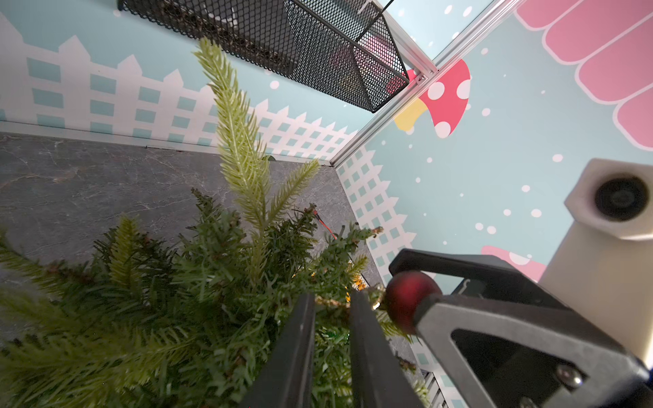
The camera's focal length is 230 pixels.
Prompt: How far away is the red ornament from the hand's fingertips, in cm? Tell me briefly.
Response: Measured at the fingertips, my distance to the red ornament is 3.7 cm.

